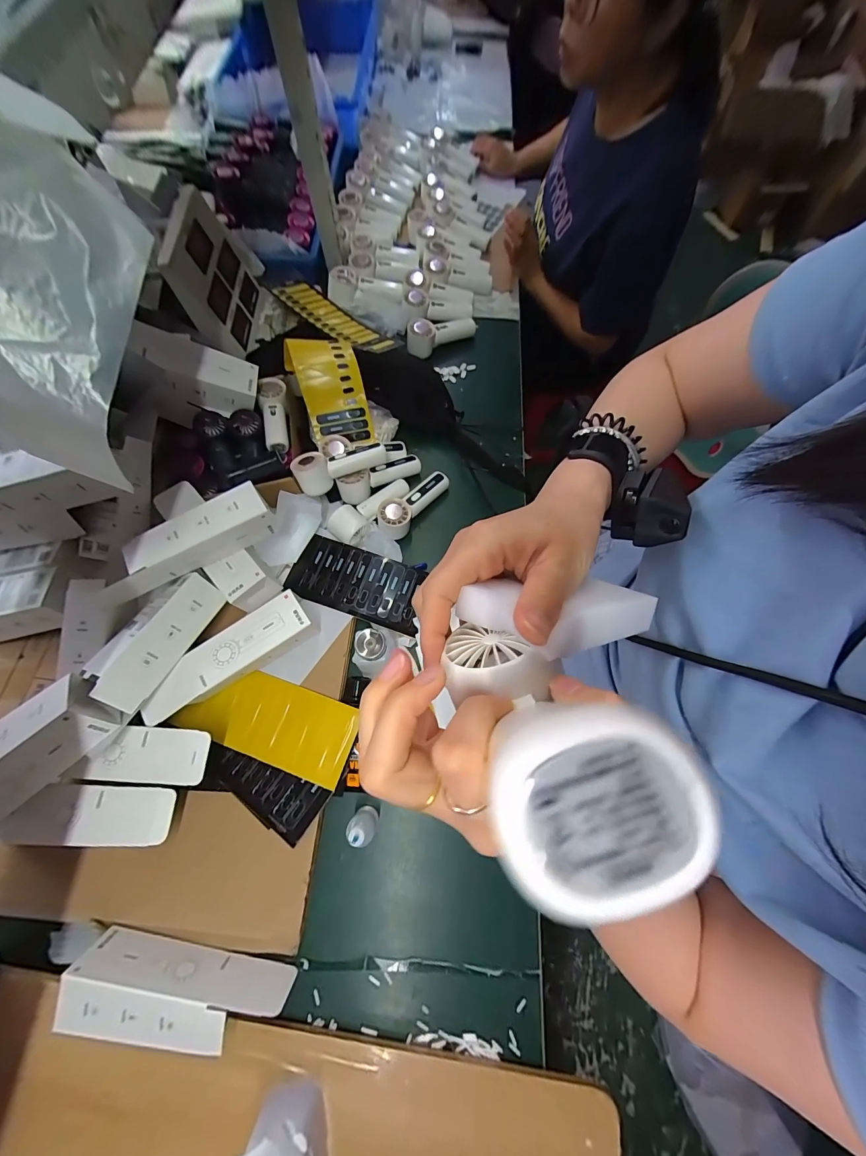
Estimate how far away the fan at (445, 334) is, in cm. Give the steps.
Edges: (407, 350), (473, 319)
Real span ≈ 16.0 cm
Span in the image = √((473 − 407)² + (350 − 319)²) = 73 px
Focal length ≈ 370 px
Depth = focal length × real span / span in the image = 370 × 16.0 / 73 = 81.1 cm
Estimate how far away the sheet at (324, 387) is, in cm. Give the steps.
Edges: (326, 339), (352, 446)
Real span ≈ 20.0 cm
Span in the image = √((352 − 326)² + (446 − 339)²) = 110 px
Depth = focal length × real span / span in the image = 370 × 20.0 / 110 = 67.3 cm
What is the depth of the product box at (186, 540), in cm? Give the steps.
Edges: (119, 589), (272, 517)
Real span ≈ 24.3 cm
Span in the image = √((272 − 119)² + (589 − 517)²) = 169 px
Depth = focal length × real span / span in the image = 370 × 24.3 / 169 = 53.2 cm
